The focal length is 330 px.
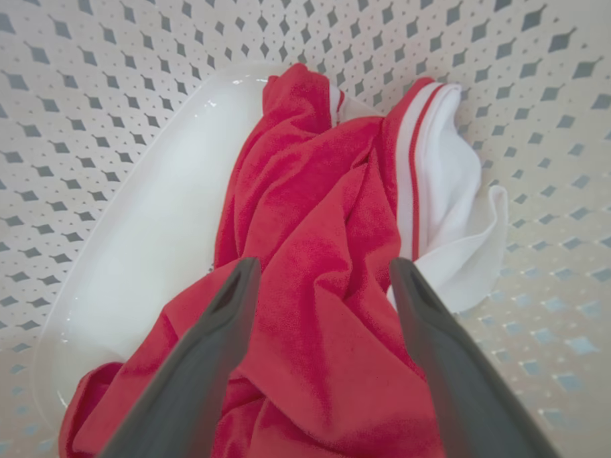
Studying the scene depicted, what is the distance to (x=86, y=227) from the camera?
19.2cm

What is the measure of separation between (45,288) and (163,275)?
6.1 centimetres

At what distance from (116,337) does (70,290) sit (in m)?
0.038

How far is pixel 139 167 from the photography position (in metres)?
0.200

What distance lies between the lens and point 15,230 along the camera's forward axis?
0.524 feet

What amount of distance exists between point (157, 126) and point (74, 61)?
0.059m

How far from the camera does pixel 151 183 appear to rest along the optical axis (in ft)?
0.668

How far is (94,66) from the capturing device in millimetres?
148

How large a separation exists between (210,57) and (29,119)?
88mm

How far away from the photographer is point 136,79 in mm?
168

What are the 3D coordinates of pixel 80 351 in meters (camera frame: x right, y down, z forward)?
(-0.133, 0.073, 0.200)

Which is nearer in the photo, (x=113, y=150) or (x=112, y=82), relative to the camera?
(x=112, y=82)

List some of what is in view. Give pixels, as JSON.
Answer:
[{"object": "clothing", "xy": [306, 211]}]

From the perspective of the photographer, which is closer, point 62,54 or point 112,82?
point 62,54

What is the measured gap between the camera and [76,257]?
194 millimetres

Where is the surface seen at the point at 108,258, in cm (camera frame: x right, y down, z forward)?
(-11.6, 1.7, 20.1)

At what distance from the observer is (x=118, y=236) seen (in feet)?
0.661

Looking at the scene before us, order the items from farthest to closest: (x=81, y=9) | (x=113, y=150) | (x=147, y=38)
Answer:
1. (x=113, y=150)
2. (x=147, y=38)
3. (x=81, y=9)
